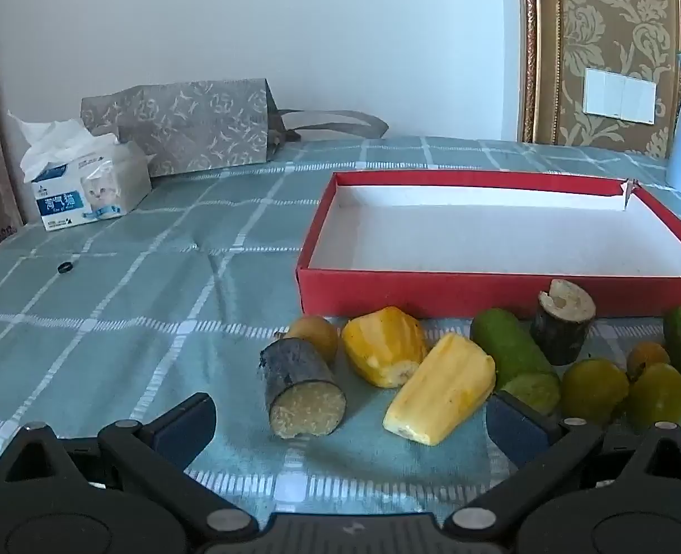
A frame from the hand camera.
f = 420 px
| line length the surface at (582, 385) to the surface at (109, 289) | 33 cm |
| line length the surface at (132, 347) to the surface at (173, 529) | 22 cm |
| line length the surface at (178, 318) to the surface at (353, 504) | 18 cm |
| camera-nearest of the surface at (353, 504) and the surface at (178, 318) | The surface at (353, 504) |
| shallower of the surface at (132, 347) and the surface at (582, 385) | The surface at (582, 385) |
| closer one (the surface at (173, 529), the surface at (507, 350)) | The surface at (173, 529) |
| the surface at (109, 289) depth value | 31 cm |
